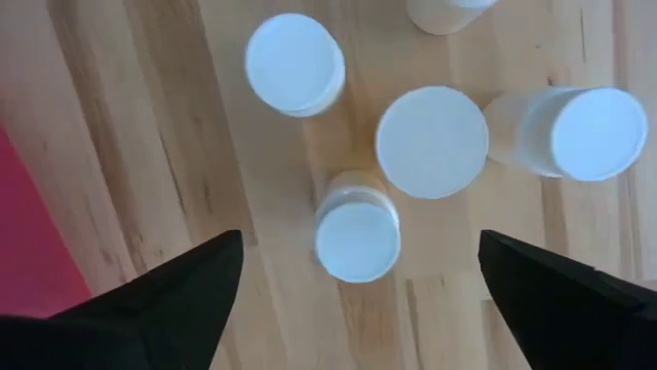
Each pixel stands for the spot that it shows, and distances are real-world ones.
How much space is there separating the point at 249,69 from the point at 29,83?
17.2 centimetres

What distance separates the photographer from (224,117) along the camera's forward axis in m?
0.20

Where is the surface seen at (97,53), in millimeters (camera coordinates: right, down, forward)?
(-141, -78, 194)

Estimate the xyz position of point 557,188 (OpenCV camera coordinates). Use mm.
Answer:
(135, 2, 198)

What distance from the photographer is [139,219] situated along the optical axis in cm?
21.4

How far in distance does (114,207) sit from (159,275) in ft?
0.57

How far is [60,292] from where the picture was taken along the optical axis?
20.2 cm

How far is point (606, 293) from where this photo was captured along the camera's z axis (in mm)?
64

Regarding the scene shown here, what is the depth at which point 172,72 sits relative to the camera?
19.5cm

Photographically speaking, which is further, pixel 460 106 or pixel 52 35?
pixel 52 35

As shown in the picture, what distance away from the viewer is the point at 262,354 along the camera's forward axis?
23.0 cm

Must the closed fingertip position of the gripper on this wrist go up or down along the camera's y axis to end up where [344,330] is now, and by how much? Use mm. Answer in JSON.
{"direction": "down", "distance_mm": 79}

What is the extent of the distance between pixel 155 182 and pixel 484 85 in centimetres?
20.7

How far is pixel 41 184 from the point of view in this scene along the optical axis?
212 millimetres

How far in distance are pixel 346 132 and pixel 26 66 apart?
7.74 inches

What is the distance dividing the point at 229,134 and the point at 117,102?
71 mm

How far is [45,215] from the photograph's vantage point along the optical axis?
212 mm

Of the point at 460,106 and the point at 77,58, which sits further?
the point at 77,58

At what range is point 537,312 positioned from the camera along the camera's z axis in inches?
3.15

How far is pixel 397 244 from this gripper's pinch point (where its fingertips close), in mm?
33

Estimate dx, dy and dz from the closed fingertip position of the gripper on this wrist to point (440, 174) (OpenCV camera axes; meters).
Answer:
(0.032, -0.023, 0.025)

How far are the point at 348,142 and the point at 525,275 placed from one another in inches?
5.15

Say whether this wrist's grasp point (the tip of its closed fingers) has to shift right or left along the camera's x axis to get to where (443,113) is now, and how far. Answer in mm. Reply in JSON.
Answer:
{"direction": "right", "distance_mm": 32}

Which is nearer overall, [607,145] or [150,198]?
[607,145]

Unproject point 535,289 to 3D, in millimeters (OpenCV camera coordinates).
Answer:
(49, 25, 80)
